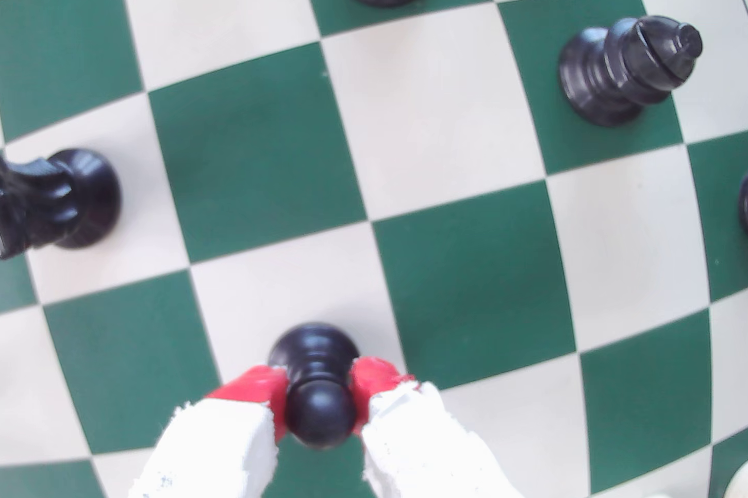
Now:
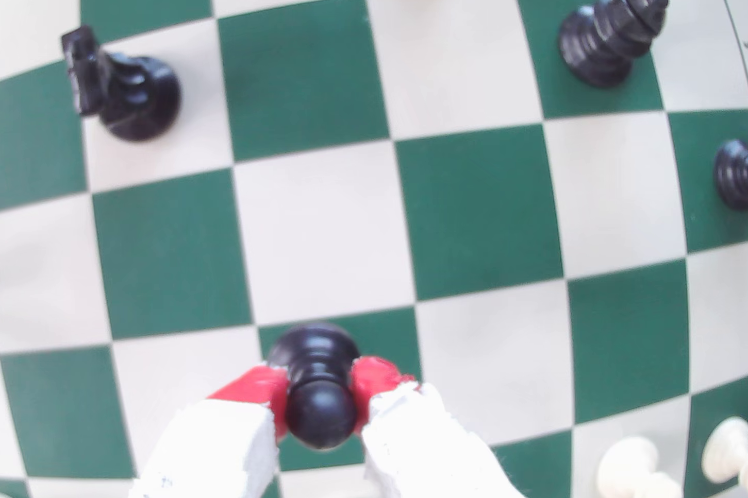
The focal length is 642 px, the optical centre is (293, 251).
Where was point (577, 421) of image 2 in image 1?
[593, 490]
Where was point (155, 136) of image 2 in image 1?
[100, 238]
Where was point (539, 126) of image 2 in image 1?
[542, 183]
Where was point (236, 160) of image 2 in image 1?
[192, 260]
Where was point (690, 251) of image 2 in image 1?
[713, 299]
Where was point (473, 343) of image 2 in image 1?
[477, 433]
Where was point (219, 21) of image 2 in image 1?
[151, 95]
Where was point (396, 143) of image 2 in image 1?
[373, 224]
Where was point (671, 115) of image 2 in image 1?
[691, 147]
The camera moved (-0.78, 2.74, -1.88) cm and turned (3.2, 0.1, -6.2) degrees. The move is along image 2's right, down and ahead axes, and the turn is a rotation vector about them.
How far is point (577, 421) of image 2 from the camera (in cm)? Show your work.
Same point in image 1: (593, 490)
Lens distortion: too large to triangulate
Estimated depth ≈ 13.6 cm
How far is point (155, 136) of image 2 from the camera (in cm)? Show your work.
Same point in image 1: (100, 238)
Lens distortion: too large to triangulate
Estimated depth ≈ 14.5 cm
